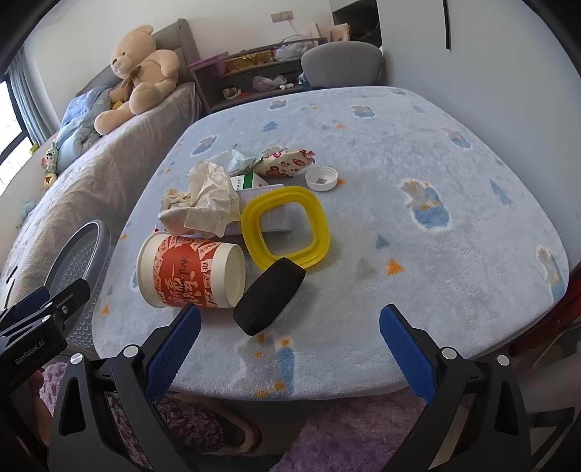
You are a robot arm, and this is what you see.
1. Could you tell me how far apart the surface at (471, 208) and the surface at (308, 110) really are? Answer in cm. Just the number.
39.4
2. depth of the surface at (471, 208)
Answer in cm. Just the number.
20.2
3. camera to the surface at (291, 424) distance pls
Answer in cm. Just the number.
42.6
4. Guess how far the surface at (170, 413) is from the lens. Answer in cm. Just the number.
30.8
